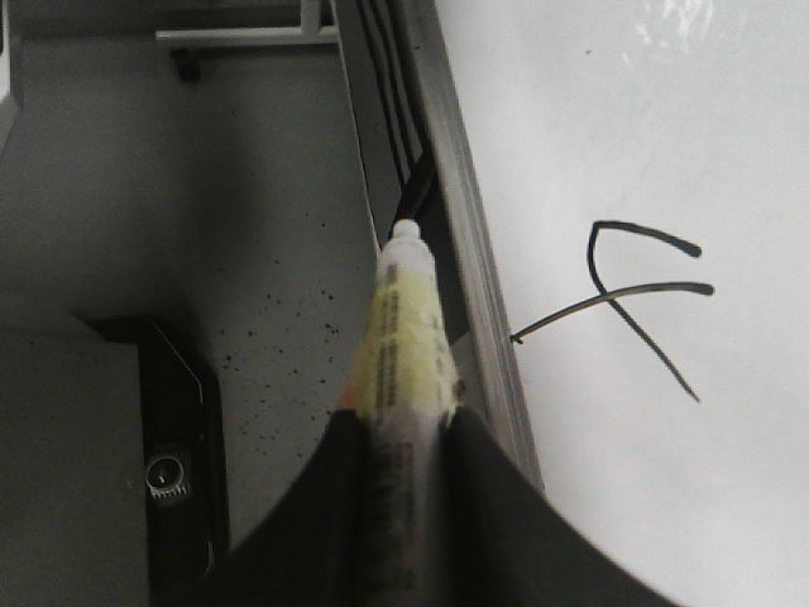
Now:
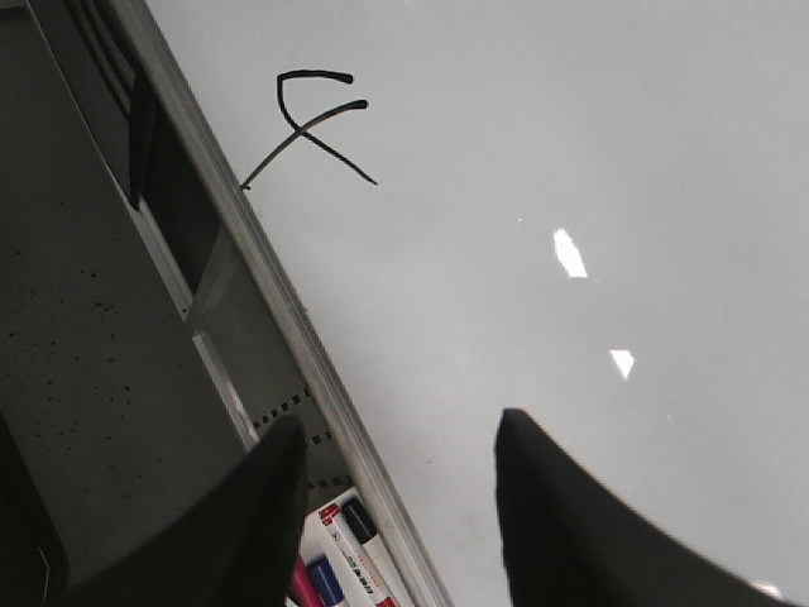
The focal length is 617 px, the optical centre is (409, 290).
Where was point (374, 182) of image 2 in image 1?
[695, 397]
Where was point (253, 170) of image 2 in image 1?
[532, 323]
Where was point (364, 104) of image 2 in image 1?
[709, 290]
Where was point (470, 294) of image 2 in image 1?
out of view
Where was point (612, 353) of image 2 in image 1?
out of view
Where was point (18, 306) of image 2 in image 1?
[262, 309]
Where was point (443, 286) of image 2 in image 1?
[765, 579]
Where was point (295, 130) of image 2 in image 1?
[599, 293]
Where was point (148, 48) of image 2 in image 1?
[451, 154]
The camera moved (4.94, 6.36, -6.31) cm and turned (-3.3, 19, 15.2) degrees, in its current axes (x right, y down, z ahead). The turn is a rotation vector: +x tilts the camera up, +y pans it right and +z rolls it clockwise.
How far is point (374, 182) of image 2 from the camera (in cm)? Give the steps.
Match in image 1: (695, 397)
Lens distortion: small
With the camera's turn undone = (695, 397) rotated by (3.3, -19, -15.2) degrees = (485, 307)
Disparity in y = 307 − 182 = 125 px
Pixels from centre = 307 − 290 = 17 px
Depth = (focal length × move down − pixels from centre × move ahead) / disparity = (617 × 6.36 − 17 × (-6.31)) / 125 = (3924.12 − (-107.27)) / 125 = 4031.39 / 125 = 32.3 cm
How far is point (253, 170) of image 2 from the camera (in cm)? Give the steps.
Match in image 1: (532, 323)
Lens distortion: small
With the camera's turn undone = (532, 323) rotated by (3.3, -19, -15.2) degrees = (327, 281)
Disparity in y = 281 − 170 = 111 px
Pixels from centre = 281 − 290 = -9 px
Depth = (focal length × move down − pixels from centre × move ahead) / disparity = (617 × 6.36 − (-9) × (-6.31)) / 111 = (3924.12 − 56.79) / 111 = 3867.33 / 111 = 34.8 cm
